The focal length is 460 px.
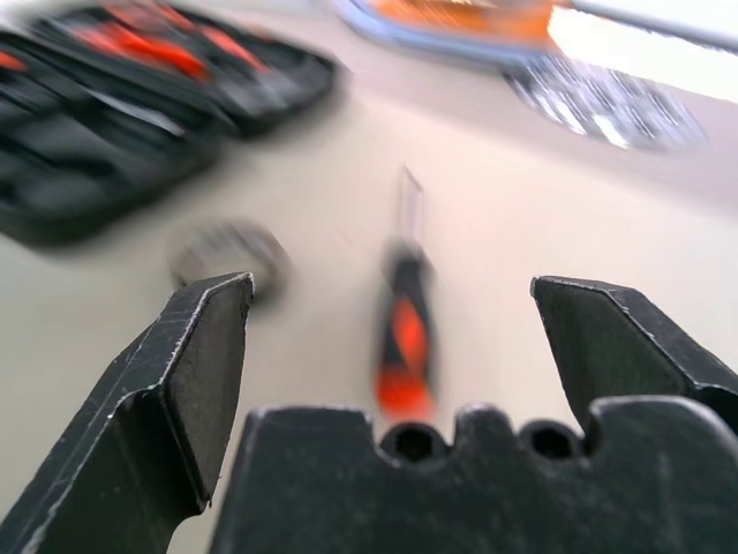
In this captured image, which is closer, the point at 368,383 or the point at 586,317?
the point at 586,317

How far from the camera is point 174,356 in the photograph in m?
0.06

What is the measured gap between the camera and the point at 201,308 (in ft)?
0.24

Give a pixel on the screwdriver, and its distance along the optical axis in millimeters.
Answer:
(405, 335), 188 millimeters

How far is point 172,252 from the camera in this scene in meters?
0.21

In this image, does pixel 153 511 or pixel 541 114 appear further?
pixel 541 114

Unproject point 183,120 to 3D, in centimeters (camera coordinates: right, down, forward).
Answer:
(-11.3, -9.7, 28.2)

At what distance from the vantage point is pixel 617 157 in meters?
0.38

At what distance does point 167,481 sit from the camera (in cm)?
6.2

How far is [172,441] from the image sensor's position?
6.1 centimetres

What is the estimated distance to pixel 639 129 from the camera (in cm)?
42.8

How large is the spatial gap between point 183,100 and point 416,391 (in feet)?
0.77

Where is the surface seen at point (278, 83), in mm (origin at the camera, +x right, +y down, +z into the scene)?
(-63, -142, 335)

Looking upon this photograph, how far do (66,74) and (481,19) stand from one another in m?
0.41

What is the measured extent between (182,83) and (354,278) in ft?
0.66

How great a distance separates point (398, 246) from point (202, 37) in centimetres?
27.2

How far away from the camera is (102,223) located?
218 millimetres
